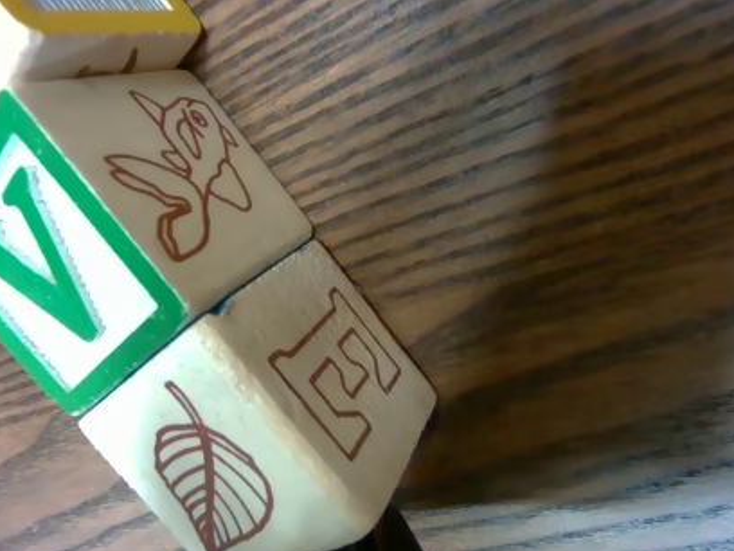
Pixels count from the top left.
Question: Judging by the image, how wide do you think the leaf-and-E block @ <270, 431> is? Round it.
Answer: around 0.04 metres

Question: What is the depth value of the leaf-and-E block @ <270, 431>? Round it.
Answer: around 0.06 metres

